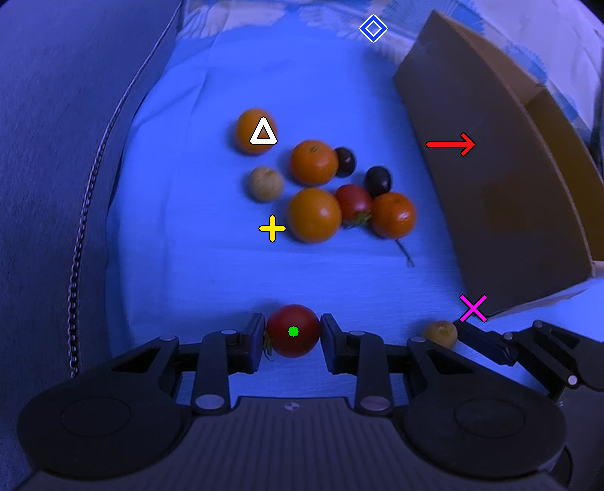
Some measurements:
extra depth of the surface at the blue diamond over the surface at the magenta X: 16.7 centimetres
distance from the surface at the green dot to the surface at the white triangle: 16.0 centimetres
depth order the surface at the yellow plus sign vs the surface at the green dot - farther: the surface at the yellow plus sign
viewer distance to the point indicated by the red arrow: 22.2 centimetres
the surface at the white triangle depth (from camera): 21.4 centimetres
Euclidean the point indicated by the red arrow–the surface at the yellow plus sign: 21.2 centimetres
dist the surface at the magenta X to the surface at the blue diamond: 51.5 centimetres
